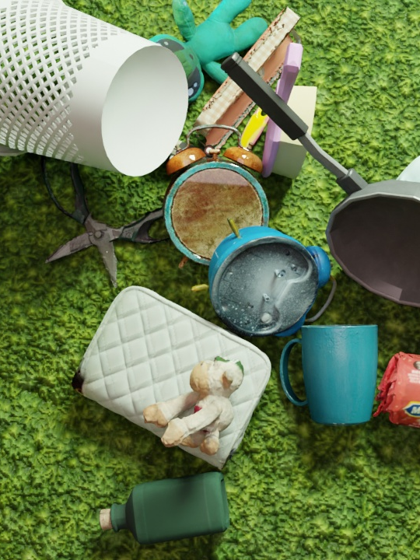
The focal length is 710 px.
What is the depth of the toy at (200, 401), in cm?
69.8
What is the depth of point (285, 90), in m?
0.736
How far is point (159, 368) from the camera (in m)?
0.741
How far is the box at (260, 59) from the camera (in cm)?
85.1
